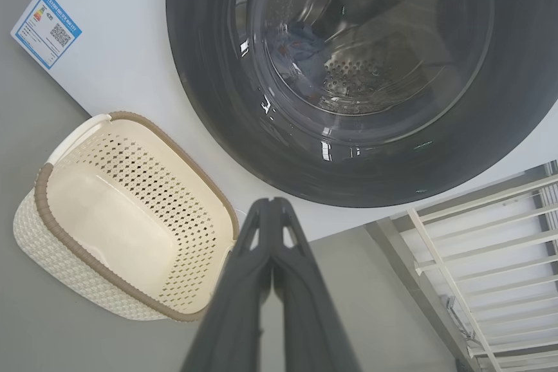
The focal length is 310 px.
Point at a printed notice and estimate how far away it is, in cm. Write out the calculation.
Position in the image: (47, 33)
Opposite edges: (29, 13), (67, 48)
Apparent span = sqrt((67 - 29)**2 + (48 - 13)**2) = 52 px
True span ~ 7.1 cm
Depth = focal length * true span / apparent span = 310 * 7.1 / 52 = 42.3 cm
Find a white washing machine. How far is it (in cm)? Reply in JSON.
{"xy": [367, 65], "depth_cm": 42.7}
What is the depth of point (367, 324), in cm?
105.1
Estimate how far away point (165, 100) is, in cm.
48.2
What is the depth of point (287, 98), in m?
0.462
